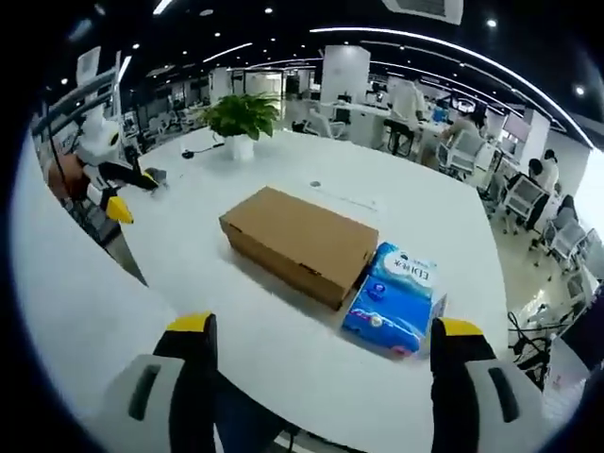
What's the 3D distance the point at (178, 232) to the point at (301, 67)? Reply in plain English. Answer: They're about 612.9 cm apart.
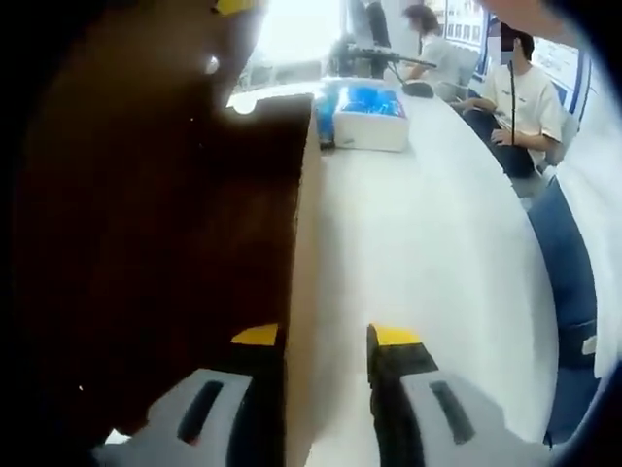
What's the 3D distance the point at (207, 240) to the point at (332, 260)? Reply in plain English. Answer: They're about 11.9 cm apart.
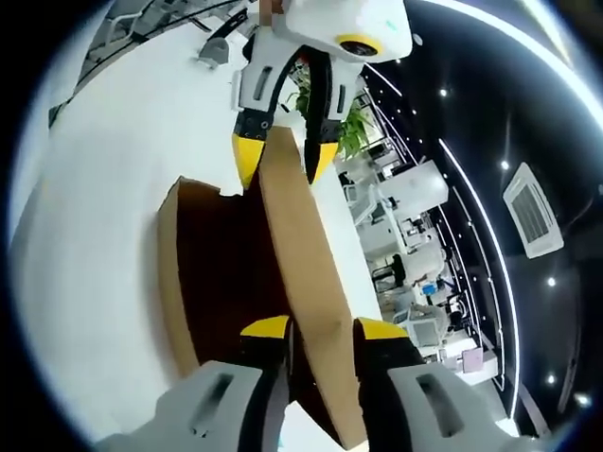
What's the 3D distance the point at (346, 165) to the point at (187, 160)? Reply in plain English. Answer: They're about 446.6 cm apart.
